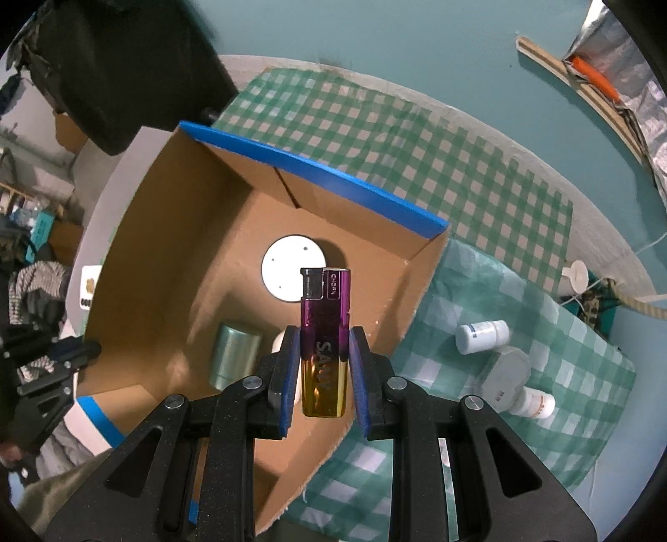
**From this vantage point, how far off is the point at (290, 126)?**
67.6 centimeters

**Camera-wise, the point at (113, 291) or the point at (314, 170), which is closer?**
the point at (314, 170)

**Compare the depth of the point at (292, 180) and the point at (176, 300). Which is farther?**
the point at (176, 300)

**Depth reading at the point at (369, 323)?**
23.1 centimeters

